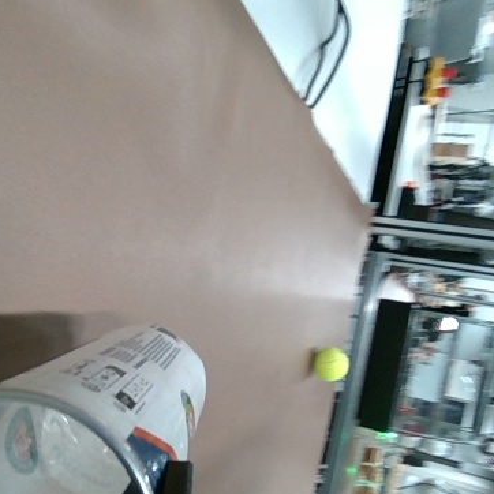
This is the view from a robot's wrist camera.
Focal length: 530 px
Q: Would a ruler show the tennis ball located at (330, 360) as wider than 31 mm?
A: yes
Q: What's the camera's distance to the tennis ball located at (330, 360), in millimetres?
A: 1036 mm
